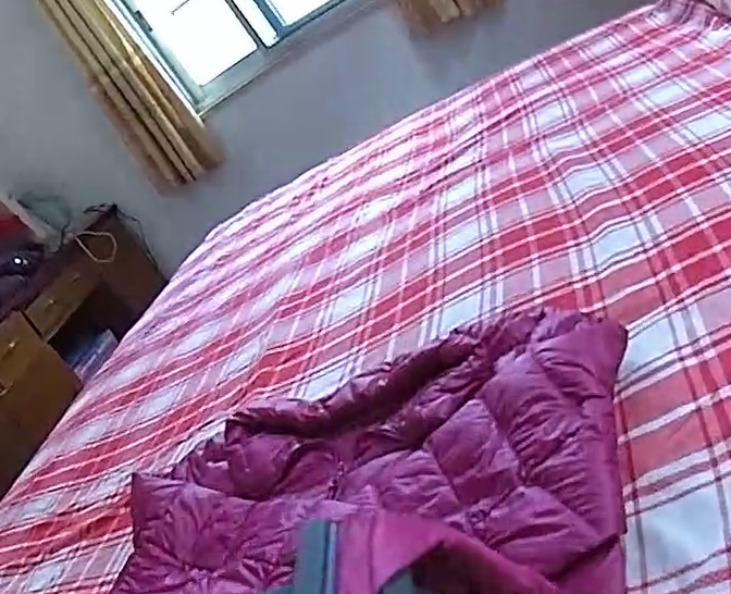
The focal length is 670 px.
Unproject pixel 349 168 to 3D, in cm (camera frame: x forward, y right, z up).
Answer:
(153.0, -3.5, 29.9)

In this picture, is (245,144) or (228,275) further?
(245,144)

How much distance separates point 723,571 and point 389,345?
433mm

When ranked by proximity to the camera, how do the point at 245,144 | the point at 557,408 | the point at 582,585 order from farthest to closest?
the point at 245,144, the point at 557,408, the point at 582,585

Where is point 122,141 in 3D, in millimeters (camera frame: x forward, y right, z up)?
(2731, -1048, 695)

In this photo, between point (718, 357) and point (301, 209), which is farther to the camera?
point (301, 209)

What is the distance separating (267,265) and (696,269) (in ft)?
2.782

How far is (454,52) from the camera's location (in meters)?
2.320

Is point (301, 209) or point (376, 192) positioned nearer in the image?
point (376, 192)

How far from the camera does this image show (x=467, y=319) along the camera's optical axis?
616 mm

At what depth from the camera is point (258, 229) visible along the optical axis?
4.976 feet

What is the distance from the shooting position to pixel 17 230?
104.51 inches

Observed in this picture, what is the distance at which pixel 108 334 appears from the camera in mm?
2602

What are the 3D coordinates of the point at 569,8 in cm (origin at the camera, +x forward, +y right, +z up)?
(213.1, 71.8, 103.2)

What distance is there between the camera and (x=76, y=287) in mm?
2490

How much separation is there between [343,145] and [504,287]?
6.759 ft

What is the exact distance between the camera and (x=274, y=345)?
83.4cm

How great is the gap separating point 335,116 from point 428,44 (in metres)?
0.464

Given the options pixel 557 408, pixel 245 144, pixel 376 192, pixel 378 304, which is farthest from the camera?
pixel 245 144

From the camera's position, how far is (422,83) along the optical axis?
2.401m

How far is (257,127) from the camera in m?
2.619

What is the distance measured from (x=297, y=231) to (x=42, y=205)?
83.59 inches

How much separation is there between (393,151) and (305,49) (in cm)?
124.8
